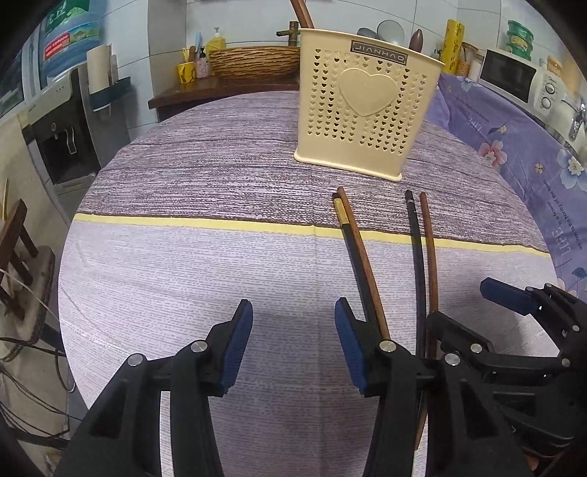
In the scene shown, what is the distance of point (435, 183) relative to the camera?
0.838 feet

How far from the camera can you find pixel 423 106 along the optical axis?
165 mm

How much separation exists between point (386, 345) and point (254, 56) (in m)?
0.832

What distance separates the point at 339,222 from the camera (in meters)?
0.188

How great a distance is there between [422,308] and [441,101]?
1.034 m

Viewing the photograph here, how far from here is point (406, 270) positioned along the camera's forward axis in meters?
0.162

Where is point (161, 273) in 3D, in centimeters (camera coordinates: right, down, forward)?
(-9.9, 2.0, 14.6)

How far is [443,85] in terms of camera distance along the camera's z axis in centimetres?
70.6

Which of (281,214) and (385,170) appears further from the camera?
(385,170)

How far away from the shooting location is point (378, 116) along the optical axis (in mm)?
190

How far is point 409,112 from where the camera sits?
0.174 meters

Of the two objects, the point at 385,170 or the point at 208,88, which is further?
the point at 208,88

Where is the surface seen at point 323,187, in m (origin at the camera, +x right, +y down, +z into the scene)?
(0.030, -0.059, 0.220)

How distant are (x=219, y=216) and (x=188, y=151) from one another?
14.9cm

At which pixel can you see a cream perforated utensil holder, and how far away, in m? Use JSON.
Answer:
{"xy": [367, 106], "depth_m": 0.182}

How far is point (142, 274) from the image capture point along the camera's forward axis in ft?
0.470

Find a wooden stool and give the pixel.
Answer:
[15, 250]

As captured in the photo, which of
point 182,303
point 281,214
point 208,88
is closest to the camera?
point 182,303

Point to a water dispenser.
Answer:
(62, 121)

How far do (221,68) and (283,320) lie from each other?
864 millimetres
